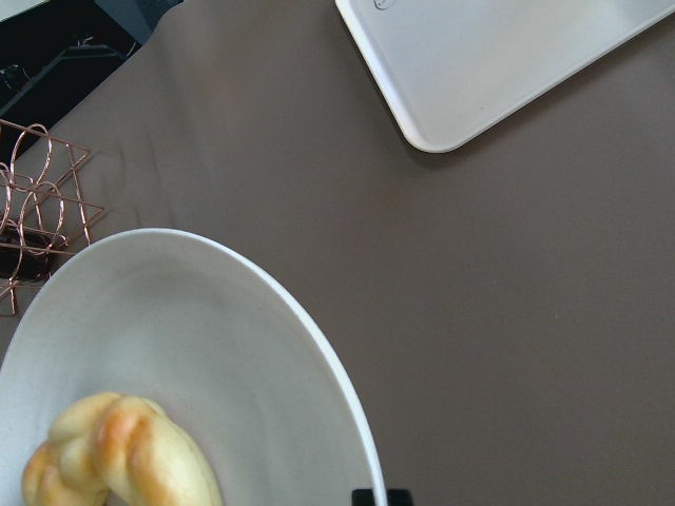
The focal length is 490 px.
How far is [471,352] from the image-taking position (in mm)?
373

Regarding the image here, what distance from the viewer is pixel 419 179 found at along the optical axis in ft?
1.35

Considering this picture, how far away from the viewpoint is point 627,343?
0.33m

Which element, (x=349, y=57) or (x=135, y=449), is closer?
(x=135, y=449)

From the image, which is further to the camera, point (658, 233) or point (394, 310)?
point (394, 310)

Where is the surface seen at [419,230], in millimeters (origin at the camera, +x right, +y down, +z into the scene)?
(67, -18, 406)

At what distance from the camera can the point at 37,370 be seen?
0.743 ft

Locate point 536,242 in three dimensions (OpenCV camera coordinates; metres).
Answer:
(0.146, -0.006, 0.361)

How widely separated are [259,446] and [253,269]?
0.07 meters

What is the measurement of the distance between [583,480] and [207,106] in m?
0.49

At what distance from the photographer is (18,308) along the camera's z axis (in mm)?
670

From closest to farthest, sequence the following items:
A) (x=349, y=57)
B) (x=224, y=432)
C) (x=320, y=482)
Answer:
(x=320, y=482) → (x=224, y=432) → (x=349, y=57)

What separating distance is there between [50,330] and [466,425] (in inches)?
11.29

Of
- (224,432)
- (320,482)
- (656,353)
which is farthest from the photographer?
(656,353)

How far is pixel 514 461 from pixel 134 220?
1.548ft

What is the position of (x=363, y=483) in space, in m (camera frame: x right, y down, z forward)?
(0.008, 0.072, 0.152)

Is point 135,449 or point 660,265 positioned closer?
point 135,449

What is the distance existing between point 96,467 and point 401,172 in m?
0.32

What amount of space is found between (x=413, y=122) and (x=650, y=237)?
0.654 ft

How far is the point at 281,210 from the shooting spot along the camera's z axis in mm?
477

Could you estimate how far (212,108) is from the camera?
1.773 ft

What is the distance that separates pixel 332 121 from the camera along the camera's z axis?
46.2 centimetres

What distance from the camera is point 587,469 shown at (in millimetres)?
327
